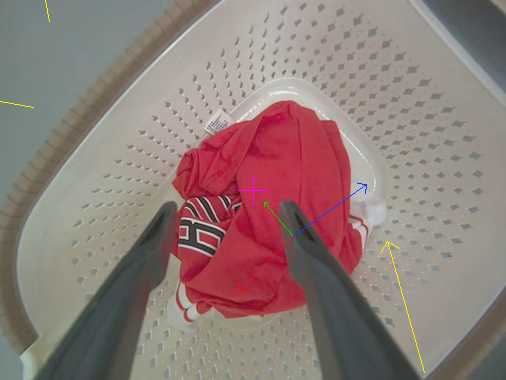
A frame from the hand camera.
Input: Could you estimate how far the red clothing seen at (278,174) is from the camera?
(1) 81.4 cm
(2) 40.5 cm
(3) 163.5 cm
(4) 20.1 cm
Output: (4) 20.1 cm
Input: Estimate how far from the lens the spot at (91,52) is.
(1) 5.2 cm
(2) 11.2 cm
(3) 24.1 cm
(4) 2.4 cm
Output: (3) 24.1 cm
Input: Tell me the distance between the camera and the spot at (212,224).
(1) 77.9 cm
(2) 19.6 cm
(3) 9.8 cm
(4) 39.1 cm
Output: (2) 19.6 cm
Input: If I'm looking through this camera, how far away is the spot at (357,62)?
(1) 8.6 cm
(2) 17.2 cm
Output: (2) 17.2 cm
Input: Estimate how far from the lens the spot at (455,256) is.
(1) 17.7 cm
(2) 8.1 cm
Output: (1) 17.7 cm
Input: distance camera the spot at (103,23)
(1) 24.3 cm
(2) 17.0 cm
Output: (1) 24.3 cm
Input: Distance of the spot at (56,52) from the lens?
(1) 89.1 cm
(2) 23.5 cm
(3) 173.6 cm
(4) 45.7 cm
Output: (2) 23.5 cm
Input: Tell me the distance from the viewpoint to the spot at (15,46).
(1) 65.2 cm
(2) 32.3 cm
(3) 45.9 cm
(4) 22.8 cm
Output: (4) 22.8 cm
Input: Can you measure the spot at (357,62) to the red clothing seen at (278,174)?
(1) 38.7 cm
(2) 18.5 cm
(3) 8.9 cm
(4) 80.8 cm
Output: (3) 8.9 cm
